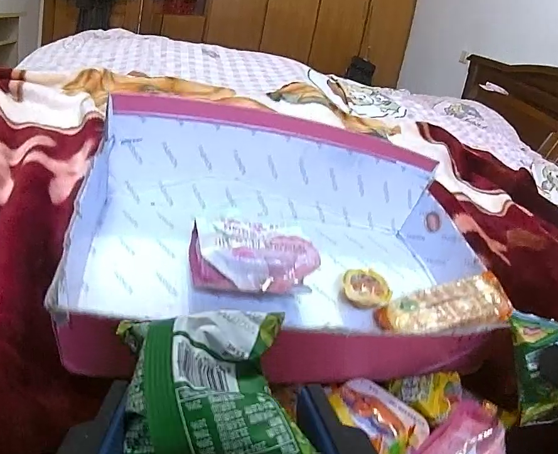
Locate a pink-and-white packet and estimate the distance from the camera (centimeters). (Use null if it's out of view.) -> (256, 262), 21.0 centimetres
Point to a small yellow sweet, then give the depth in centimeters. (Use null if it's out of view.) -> (366, 287), 25.2 centimetres
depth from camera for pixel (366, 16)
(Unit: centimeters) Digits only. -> 273.1
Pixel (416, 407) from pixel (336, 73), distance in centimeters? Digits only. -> 308.4
